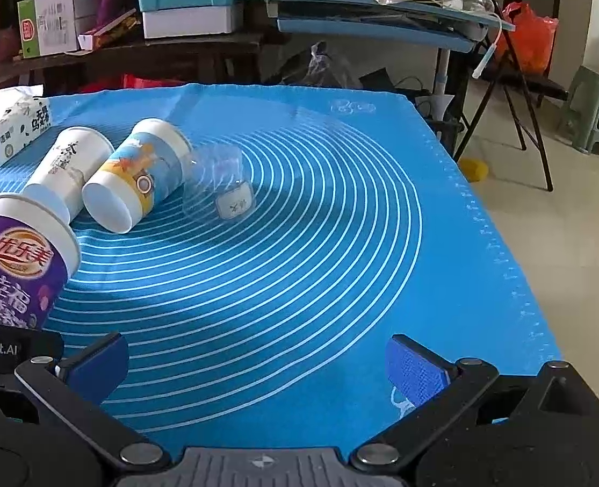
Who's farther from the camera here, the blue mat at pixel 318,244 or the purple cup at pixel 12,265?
the blue mat

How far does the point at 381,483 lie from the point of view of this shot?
approximately 5.1 cm

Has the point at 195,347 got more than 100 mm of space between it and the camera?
yep

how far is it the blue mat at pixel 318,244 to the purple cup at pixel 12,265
approximately 20.2 cm

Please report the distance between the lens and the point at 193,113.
approximately 50.7 cm

